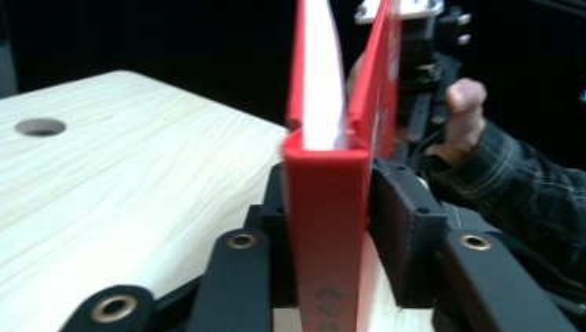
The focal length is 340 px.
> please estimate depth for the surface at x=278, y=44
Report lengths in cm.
130.6 cm
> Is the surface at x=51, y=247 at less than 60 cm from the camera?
yes
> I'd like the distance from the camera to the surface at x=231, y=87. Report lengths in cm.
144.9 cm
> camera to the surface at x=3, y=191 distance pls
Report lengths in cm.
32.8 cm
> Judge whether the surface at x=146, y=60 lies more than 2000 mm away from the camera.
no
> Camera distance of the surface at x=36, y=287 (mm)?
258 mm
